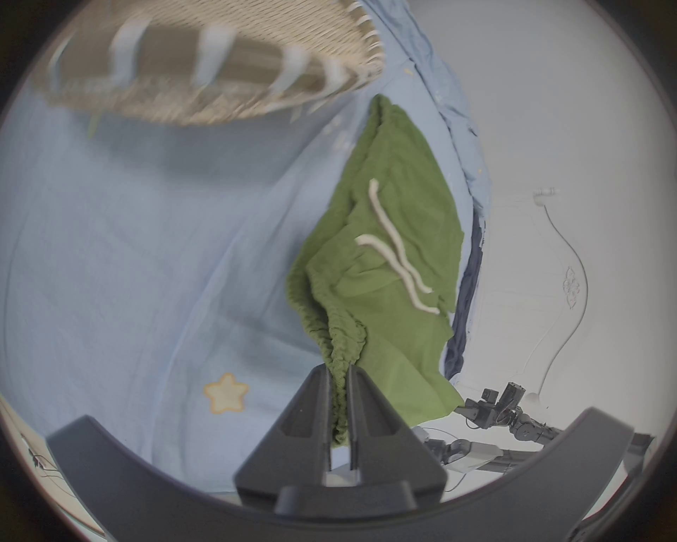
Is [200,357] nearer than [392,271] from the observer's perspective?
Yes

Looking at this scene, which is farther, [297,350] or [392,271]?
[392,271]

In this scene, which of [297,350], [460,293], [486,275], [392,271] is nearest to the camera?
[297,350]

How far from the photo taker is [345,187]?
0.165 metres

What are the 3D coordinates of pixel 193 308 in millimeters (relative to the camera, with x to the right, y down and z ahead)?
(-91, 23, 95)

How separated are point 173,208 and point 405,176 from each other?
0.250 meters

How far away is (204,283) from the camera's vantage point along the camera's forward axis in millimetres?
99

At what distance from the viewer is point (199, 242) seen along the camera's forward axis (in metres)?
0.095

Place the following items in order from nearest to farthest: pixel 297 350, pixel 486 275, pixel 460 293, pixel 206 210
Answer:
1. pixel 206 210
2. pixel 297 350
3. pixel 460 293
4. pixel 486 275

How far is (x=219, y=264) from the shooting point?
0.344 feet

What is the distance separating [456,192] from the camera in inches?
19.11

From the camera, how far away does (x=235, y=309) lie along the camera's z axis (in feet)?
0.375

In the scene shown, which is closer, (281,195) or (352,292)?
(281,195)

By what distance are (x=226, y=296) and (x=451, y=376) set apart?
32.95 inches

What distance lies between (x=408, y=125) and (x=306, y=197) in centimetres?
23.0

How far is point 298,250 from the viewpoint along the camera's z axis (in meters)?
0.144

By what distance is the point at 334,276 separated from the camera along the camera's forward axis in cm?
14.6

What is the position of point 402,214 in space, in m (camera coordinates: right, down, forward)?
(0.079, -0.071, 0.213)

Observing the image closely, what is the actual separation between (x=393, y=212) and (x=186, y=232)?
0.195m

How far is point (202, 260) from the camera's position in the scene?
97mm

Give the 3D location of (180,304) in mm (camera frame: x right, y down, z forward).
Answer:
(-97, 20, 90)

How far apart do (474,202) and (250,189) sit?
3.084ft
